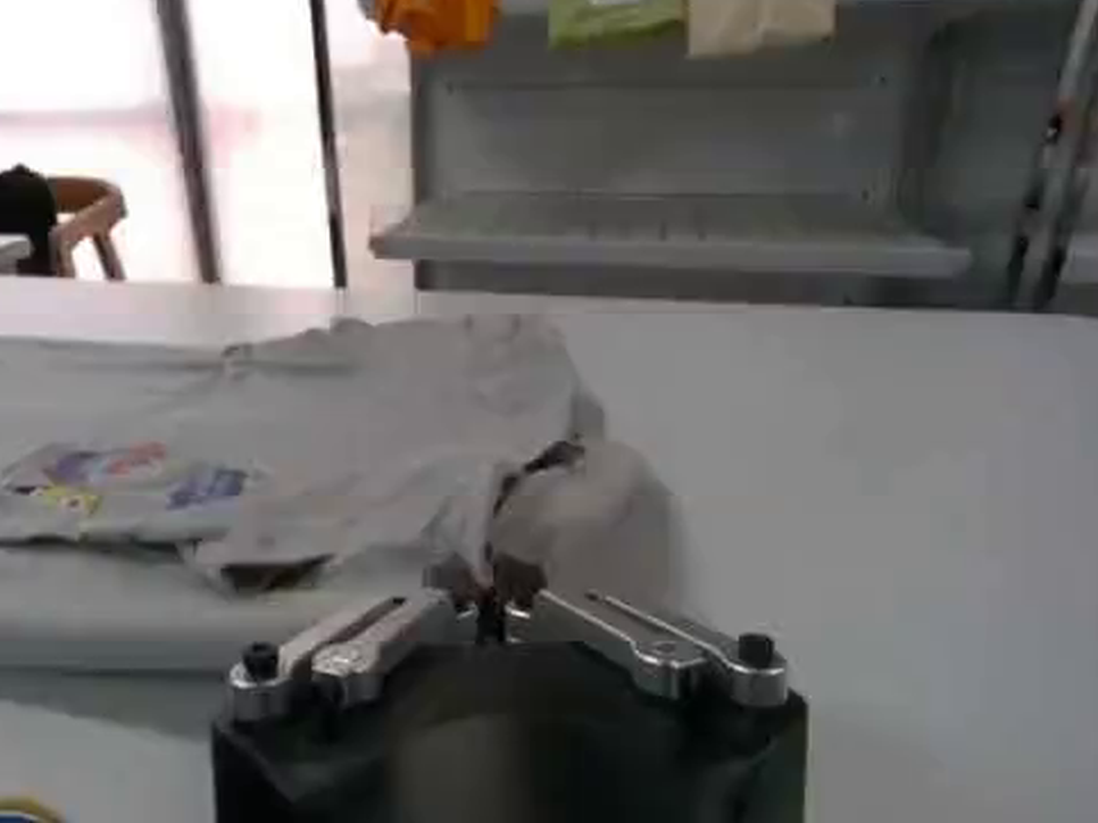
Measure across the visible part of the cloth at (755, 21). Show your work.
Physical span ≈ 18.8 cm
Opposite edges: (689, 21), (833, 21)
Span in the image = 833 − 689 = 144 px
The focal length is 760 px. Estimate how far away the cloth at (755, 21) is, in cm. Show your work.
Depth = focal length × physical span / span in the image = 760 × 18.8 / 144 = 99.2 cm
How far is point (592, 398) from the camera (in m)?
0.48
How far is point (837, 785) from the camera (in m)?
0.22
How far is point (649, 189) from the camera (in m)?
1.50
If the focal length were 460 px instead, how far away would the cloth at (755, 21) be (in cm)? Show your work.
Depth = focal length × physical span / span in the image = 460 × 18.8 / 144 = 60.1 cm
